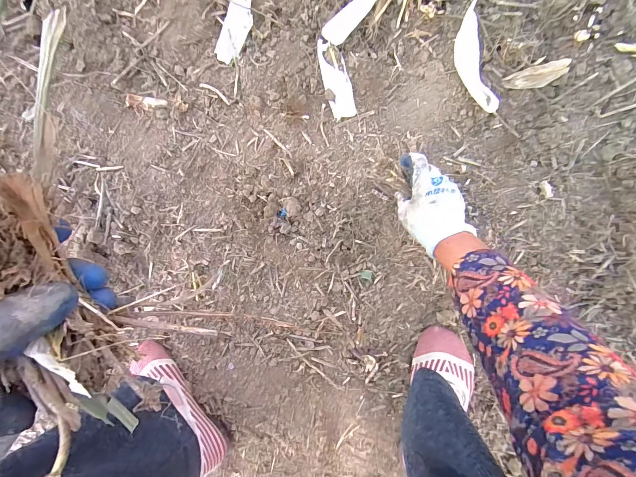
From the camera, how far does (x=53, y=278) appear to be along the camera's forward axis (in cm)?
16.8

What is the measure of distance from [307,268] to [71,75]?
489mm

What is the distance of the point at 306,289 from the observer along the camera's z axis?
1.661ft

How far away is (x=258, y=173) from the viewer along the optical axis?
49.8cm

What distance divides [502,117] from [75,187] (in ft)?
2.25

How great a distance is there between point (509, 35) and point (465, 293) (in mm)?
382

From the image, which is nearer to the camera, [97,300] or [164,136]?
[97,300]

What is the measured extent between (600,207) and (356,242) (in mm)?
353

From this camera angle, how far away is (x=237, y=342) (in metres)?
0.53

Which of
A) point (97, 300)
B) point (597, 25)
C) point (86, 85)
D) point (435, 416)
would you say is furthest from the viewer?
point (86, 85)

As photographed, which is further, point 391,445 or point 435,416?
point 391,445

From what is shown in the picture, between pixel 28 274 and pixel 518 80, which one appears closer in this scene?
pixel 28 274

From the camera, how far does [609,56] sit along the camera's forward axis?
0.43 m

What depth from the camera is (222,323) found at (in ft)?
1.76

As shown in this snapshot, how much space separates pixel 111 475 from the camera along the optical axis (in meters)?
0.35

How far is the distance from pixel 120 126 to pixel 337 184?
1.193 feet

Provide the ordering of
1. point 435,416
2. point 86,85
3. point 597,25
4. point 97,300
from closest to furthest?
point 97,300 → point 435,416 → point 597,25 → point 86,85

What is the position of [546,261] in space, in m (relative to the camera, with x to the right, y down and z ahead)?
(0.331, 0.033, 0.443)

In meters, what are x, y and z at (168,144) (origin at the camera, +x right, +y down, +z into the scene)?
(-0.243, -0.153, 0.498)

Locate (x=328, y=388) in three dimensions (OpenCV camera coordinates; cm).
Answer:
(1.8, 25.6, 52.4)

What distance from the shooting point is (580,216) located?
0.44 meters

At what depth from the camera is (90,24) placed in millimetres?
485

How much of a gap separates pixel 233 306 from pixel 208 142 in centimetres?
27.4
